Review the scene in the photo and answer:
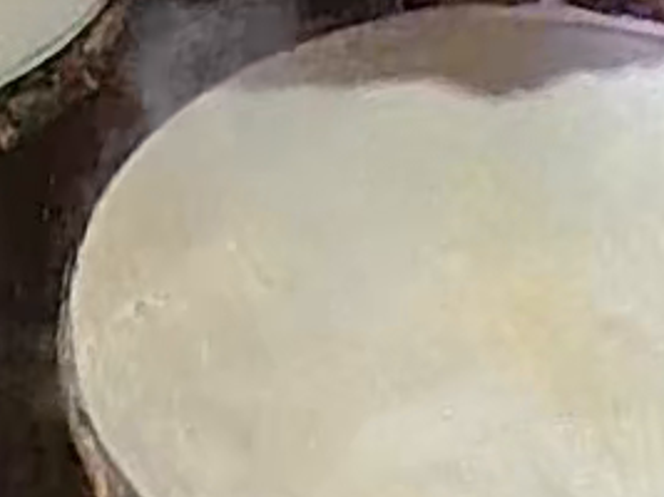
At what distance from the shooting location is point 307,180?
0.713 meters

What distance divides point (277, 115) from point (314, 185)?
5.8cm

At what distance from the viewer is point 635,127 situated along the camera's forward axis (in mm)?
717

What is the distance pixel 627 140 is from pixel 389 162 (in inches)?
4.38

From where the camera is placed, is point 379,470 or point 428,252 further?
point 428,252

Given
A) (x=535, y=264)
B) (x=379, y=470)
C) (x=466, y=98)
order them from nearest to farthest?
(x=379, y=470) → (x=535, y=264) → (x=466, y=98)

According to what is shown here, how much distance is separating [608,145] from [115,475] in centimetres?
27.6

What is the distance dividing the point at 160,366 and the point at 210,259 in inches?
2.50

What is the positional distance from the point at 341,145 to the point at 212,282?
110mm

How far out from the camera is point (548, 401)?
0.609m

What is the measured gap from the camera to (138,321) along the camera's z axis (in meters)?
0.652

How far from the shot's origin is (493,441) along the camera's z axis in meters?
0.596

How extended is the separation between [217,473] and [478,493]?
104 millimetres

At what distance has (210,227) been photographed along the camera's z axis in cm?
69.1

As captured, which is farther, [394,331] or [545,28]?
[545,28]

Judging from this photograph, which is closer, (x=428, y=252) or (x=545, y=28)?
(x=428, y=252)

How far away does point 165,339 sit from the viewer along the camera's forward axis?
25.46 inches

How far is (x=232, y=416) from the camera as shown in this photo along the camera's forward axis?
2.030ft

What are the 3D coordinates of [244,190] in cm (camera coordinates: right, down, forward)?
(-4.2, -2.8, 71.1)

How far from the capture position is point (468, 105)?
2.444ft

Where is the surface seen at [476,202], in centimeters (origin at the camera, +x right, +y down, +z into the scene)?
(6.6, -2.1, 68.7)

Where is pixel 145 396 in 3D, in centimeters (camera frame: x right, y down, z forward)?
(-8.0, 6.3, 62.6)

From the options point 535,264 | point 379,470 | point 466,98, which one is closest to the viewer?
point 379,470
